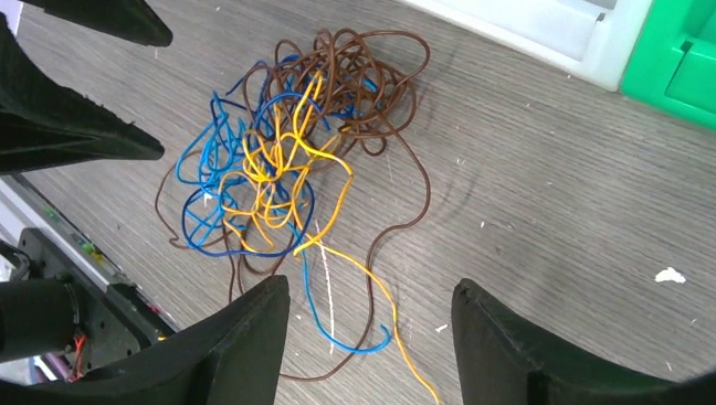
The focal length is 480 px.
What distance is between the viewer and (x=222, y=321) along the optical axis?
10.4 centimetres

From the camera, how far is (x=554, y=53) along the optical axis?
189 millimetres

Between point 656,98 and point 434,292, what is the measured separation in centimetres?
13.3

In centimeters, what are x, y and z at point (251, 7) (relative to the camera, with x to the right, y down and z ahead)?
(-7.0, -12.8, 32.4)

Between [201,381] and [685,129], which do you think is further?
[685,129]

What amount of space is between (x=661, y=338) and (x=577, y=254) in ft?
0.157

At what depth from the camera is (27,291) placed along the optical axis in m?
0.373

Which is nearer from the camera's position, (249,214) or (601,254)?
(601,254)

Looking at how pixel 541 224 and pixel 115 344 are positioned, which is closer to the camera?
pixel 541 224

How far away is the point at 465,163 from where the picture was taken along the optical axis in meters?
0.240

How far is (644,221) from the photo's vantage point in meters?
0.197

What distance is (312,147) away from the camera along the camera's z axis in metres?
0.289

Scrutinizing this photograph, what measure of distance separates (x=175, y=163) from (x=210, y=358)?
30.0cm

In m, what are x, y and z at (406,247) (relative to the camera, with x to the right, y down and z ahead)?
(0.026, 0.025, 0.256)

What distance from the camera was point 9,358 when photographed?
1.161 feet

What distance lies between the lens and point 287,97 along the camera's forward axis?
0.283 meters

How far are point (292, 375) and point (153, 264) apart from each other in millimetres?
151

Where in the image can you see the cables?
(278,159)
